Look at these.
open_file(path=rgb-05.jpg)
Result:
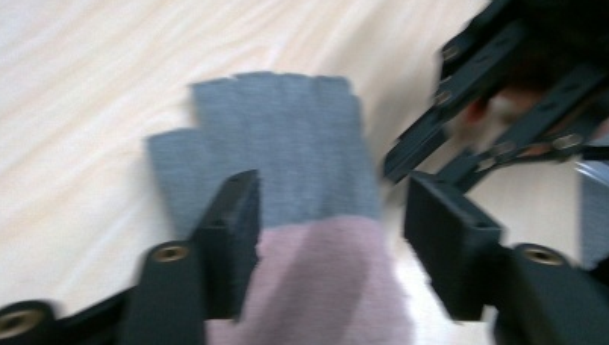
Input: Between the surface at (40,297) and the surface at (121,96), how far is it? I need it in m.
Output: 0.11 meters.
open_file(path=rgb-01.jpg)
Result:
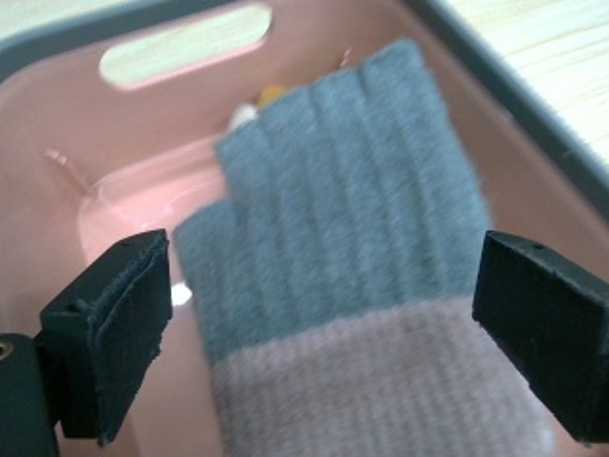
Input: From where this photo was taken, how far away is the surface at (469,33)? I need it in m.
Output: 0.16 meters.
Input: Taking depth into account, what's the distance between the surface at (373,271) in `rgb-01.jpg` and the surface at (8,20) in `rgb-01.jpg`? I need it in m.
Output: 0.31 meters.
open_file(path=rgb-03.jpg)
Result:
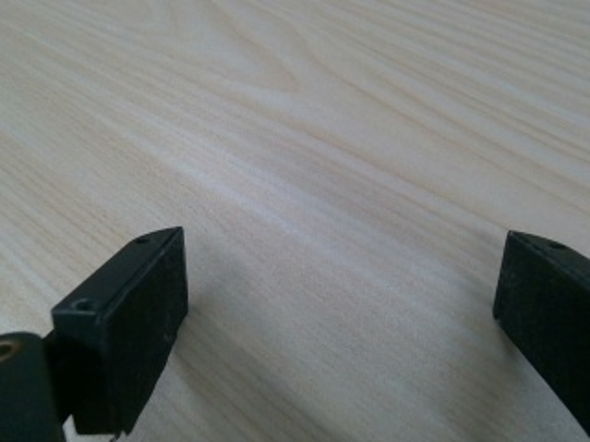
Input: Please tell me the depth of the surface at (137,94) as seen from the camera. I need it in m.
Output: 0.14 meters.
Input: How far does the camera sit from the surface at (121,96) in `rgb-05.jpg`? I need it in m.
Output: 0.19 meters.
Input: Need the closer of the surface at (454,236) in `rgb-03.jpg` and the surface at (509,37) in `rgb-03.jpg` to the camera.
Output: The surface at (454,236) in `rgb-03.jpg`.
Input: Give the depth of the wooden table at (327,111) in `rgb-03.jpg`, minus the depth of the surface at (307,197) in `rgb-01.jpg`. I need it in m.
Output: -0.08 meters.
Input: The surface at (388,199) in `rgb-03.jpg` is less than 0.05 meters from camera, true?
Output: Nope.
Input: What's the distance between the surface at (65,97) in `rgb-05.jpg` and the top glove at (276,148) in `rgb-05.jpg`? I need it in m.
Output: 0.12 meters.
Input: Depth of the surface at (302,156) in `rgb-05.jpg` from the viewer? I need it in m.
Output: 0.18 meters.
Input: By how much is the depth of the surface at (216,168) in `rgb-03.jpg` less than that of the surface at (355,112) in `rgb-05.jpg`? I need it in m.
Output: 0.08 meters.
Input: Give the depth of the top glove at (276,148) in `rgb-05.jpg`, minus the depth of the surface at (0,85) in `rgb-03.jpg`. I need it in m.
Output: 0.04 meters.
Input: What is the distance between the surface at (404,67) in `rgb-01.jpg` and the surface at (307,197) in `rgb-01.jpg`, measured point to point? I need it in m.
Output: 0.08 meters.
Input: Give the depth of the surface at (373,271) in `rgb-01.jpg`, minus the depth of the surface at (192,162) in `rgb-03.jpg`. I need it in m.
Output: 0.07 meters.
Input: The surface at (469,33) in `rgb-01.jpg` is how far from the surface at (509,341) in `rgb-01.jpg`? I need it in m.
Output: 0.13 meters.
